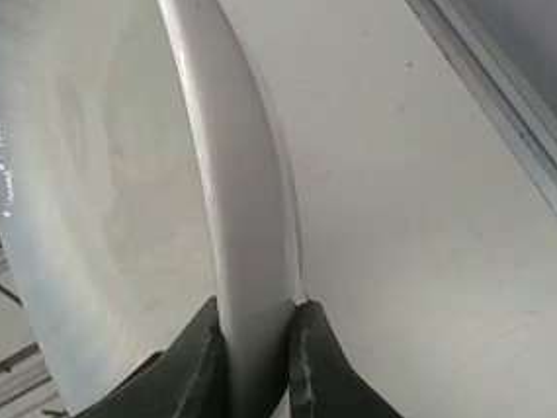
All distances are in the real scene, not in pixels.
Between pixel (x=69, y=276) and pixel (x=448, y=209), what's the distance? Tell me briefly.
The Euclidean distance from pixel (x=69, y=276) to pixel (x=448, y=209) measures 35.0 centimeters.
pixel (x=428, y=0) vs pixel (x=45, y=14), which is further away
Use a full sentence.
Of pixel (x=428, y=0) and pixel (x=45, y=14), the one with the larger depth is pixel (x=428, y=0).
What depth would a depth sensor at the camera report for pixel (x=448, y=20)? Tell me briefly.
The depth of pixel (x=448, y=20) is 62.0 centimeters.
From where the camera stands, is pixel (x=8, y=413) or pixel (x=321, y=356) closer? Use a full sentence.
In this photo, of pixel (x=8, y=413) and pixel (x=321, y=356), the one closer to the camera is pixel (x=321, y=356).
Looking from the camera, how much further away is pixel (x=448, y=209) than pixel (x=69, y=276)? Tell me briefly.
Depth-wise, pixel (x=448, y=209) exceeds pixel (x=69, y=276) by 28.8 centimeters.
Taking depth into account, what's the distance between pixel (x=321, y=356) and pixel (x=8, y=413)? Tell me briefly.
Between pixel (x=321, y=356) and pixel (x=8, y=413), the distance is 54.5 centimeters.
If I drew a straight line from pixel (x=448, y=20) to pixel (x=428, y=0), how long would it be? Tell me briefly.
The distance separating pixel (x=448, y=20) and pixel (x=428, y=0) is roughly 2.4 centimeters.
